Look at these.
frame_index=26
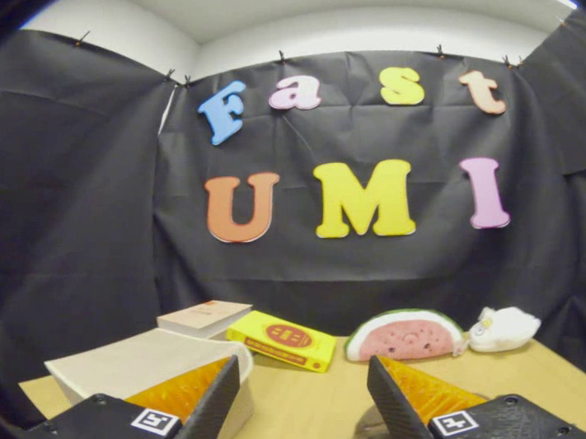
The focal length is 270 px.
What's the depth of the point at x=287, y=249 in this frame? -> Approximately 96 cm.
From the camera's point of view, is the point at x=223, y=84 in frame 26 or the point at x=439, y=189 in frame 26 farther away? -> The point at x=223, y=84 in frame 26.
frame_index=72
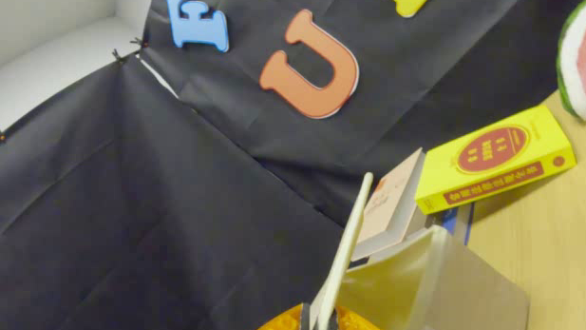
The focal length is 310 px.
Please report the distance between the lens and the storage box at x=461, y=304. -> Approximately 18 cm.
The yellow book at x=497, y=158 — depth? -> Approximately 39 cm.
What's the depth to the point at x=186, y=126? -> Approximately 119 cm.
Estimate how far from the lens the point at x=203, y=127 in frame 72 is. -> Approximately 120 cm.
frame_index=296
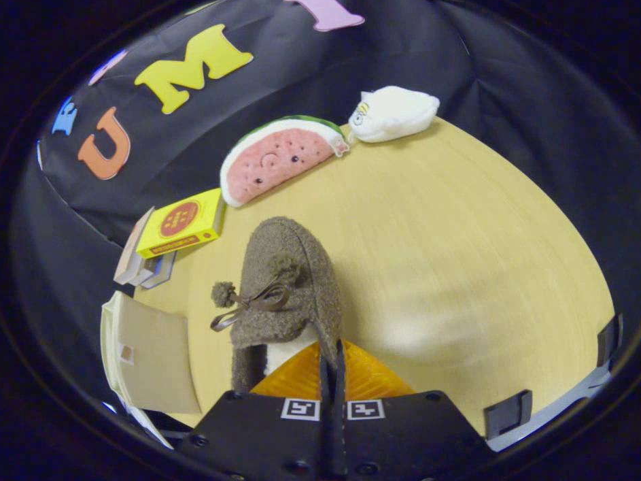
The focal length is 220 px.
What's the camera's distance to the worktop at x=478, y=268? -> Approximately 20 cm.
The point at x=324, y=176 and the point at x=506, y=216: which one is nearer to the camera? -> The point at x=506, y=216.
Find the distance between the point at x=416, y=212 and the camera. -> Approximately 28 cm.
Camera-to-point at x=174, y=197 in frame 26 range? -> Approximately 111 cm.
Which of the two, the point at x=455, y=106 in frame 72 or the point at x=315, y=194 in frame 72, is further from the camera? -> The point at x=315, y=194 in frame 72.
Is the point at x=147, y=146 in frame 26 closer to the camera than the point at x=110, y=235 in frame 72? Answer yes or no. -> No.
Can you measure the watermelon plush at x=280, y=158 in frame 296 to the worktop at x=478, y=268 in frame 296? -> Approximately 40 cm.
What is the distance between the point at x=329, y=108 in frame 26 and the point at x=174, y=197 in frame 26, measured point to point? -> Approximately 80 cm.
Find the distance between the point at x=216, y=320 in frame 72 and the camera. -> Approximately 86 cm.
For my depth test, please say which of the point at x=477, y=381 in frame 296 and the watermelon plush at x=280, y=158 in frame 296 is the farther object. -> The watermelon plush at x=280, y=158 in frame 296.
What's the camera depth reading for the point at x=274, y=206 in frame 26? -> Approximately 102 cm.
